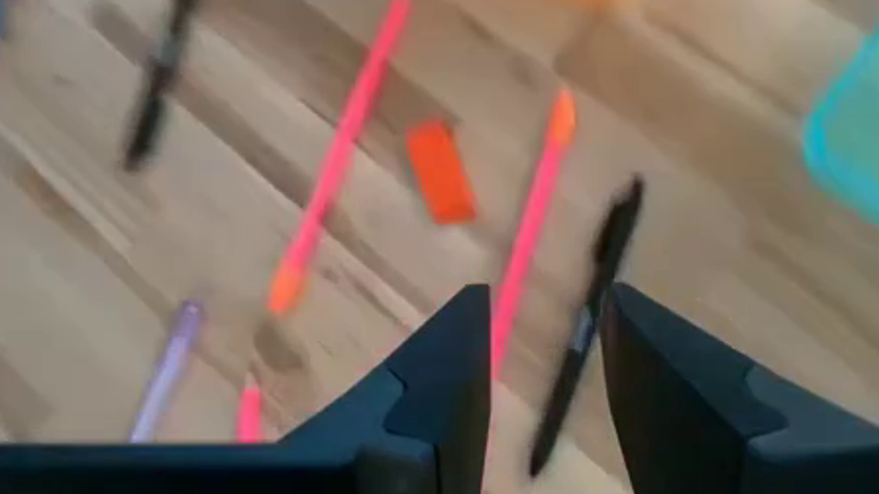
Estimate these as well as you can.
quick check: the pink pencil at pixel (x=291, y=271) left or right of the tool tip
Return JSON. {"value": "left"}
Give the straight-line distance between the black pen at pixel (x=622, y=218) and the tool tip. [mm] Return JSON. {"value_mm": 187}
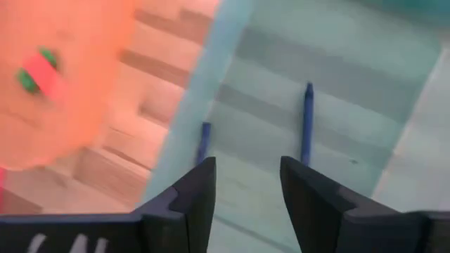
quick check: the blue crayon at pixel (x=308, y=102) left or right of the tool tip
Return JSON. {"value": "right"}
